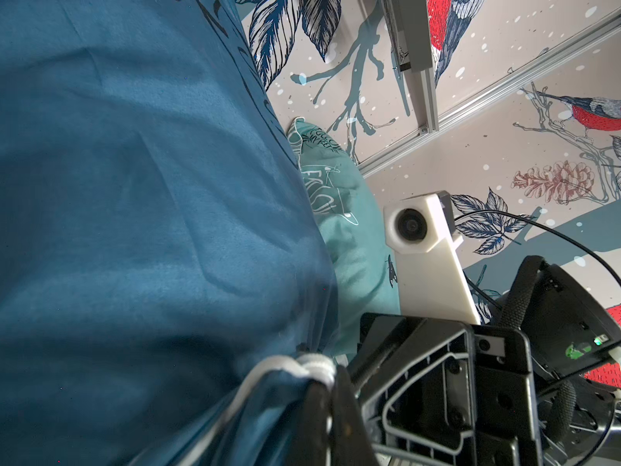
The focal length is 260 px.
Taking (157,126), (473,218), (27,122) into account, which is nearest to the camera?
(27,122)

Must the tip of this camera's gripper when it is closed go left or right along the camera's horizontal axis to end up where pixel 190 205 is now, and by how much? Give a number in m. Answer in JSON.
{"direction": "left", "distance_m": 0.055}

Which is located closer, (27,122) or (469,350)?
(27,122)

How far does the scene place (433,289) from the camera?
6.12 inches

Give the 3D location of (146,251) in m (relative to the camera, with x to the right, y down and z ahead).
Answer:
(-0.054, 0.006, 0.090)

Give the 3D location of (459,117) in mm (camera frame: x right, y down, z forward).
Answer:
(478, -346, 801)

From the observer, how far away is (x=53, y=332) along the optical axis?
74 mm

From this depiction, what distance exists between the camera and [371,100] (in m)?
0.71

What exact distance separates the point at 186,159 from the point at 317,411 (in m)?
0.11

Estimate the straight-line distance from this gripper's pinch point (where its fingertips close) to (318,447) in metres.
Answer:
0.03

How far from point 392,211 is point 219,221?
0.315 ft

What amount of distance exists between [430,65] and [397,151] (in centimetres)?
44.1

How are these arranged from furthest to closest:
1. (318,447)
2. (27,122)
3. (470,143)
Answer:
(470,143) → (27,122) → (318,447)

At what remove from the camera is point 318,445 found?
0.204ft

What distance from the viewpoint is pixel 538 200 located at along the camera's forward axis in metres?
0.65

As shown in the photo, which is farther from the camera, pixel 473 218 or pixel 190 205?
pixel 473 218

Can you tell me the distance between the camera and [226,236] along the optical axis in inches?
4.76

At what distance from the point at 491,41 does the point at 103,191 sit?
0.89m

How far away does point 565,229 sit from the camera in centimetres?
61.5

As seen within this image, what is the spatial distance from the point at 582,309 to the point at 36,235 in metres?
0.26

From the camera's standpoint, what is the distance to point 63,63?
0.318 ft

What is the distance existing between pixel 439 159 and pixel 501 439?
0.84 m

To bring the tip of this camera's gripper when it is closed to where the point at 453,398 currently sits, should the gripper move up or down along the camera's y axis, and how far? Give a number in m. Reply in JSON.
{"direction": "down", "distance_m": 0.023}

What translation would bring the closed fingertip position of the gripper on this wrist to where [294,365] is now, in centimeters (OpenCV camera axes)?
(-1.1, -1.2, -1.7)

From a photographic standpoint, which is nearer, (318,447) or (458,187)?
(318,447)

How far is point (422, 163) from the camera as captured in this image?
84.0 cm

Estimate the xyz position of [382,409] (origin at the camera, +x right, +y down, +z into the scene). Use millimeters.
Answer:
(29, 66, 105)
